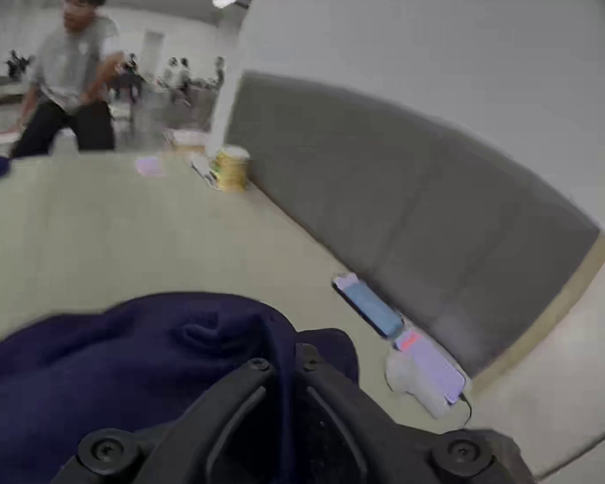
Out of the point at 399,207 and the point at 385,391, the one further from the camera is the point at 399,207.
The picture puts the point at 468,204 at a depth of 359 millimetres.
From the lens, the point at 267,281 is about 430 millimetres away.
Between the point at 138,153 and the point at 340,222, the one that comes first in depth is the point at 340,222.
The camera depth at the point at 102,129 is 790 millimetres.
